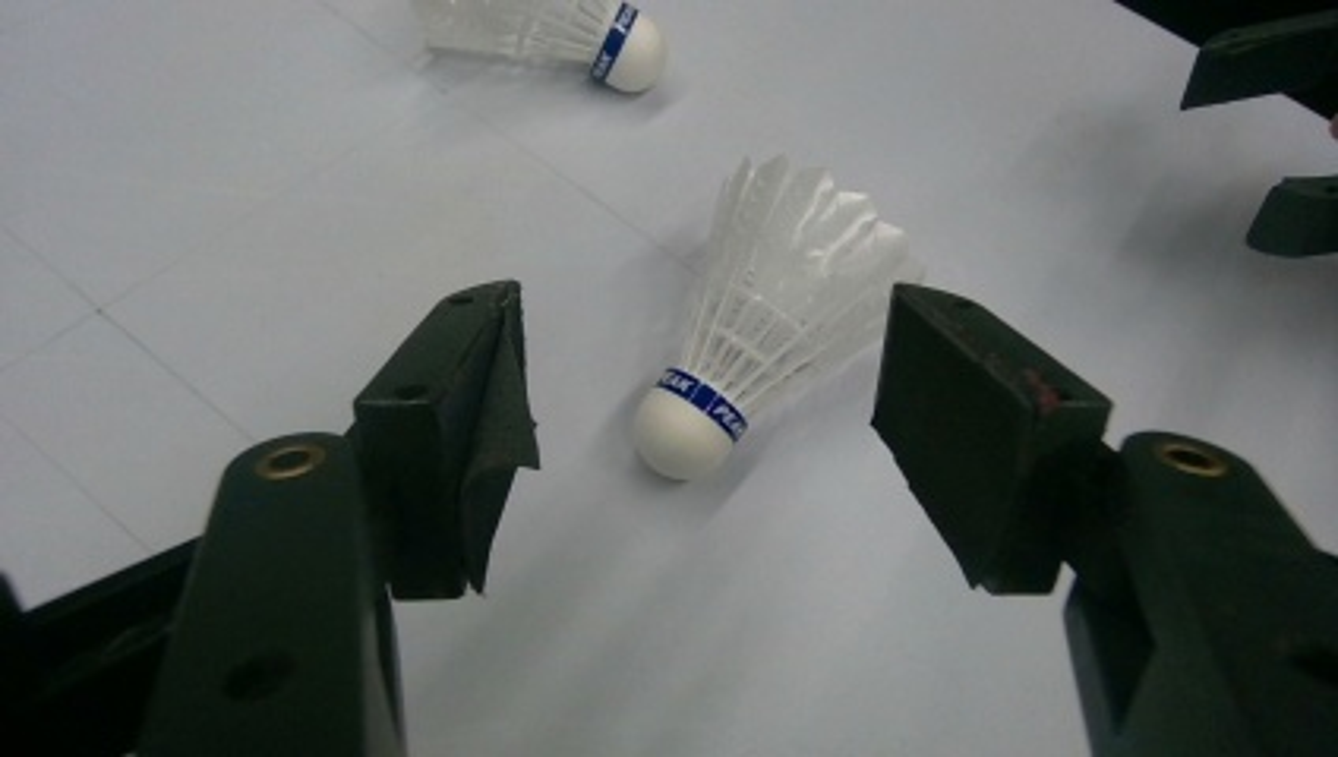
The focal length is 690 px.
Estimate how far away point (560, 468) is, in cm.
17.9
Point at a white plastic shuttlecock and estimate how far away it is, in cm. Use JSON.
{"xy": [806, 257], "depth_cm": 16.7}
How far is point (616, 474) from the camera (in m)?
0.182
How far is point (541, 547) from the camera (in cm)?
16.9
